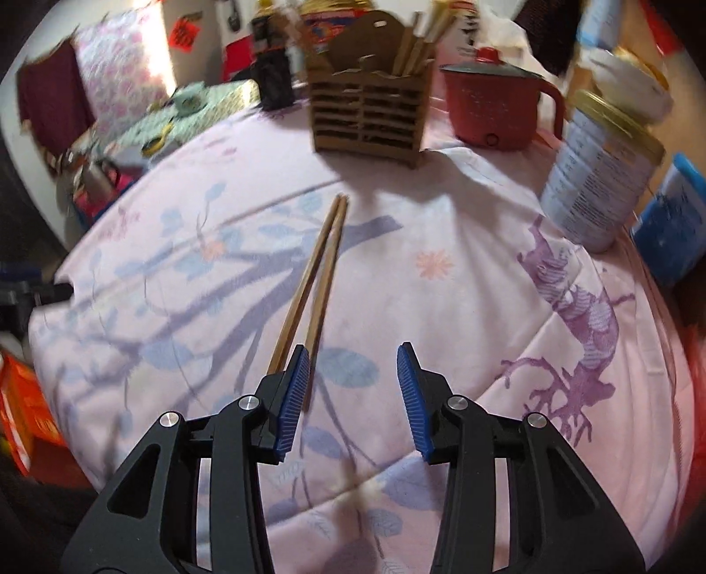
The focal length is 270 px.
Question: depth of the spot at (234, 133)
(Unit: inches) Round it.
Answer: Close to 16 in.

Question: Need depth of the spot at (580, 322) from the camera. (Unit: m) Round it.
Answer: Looks like 0.18 m.

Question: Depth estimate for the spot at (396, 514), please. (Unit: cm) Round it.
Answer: It's roughly 11 cm from the lens.

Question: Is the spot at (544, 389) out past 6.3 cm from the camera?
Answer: Yes.

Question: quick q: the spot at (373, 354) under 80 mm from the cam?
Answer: No.

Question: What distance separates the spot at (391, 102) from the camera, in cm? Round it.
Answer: The spot at (391, 102) sits about 26 cm away.

